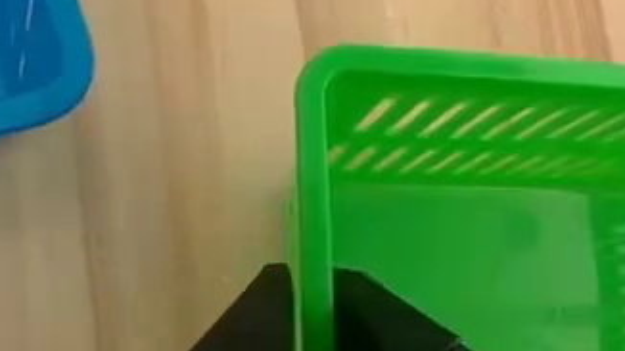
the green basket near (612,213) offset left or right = 3.5 inches right
